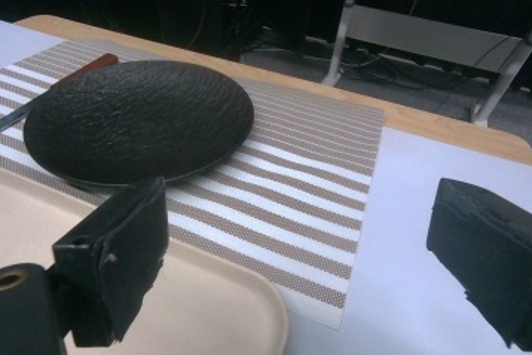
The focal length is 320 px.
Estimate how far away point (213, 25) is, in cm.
151.5
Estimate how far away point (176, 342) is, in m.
0.187
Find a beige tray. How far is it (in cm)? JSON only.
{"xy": [211, 314], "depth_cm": 20.0}
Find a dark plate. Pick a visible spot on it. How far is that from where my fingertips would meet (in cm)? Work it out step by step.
Where the fingertips would meet: pixel (291, 196), depth: about 11.2 cm
Dark plate: pixel (149, 119), depth: about 32.8 cm
Ahead = object depth - fingertip depth = 32.8 - 11.2 = 21.6 cm
Right of the fingertips: about -12.7 cm
Down from the fingertips: about -6.6 cm
Distance = sqrt(ahead^2 + right^2 + down^2) = sqrt(21.6^2 + (-12.7)^2 + (-6.6)^2) = 25.9 cm
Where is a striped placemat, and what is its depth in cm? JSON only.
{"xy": [269, 211], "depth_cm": 26.4}
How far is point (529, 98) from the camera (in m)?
1.788
